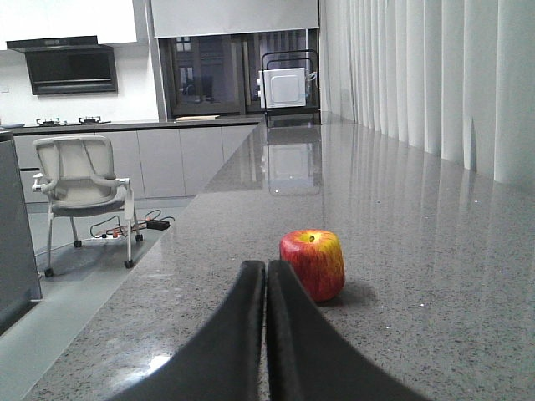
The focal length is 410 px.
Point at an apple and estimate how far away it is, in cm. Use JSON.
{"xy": [313, 263], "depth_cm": 40.4}
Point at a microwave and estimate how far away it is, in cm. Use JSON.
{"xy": [288, 88], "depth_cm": 272.6}
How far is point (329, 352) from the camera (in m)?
0.078
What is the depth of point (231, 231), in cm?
66.7
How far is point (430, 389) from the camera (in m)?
0.294
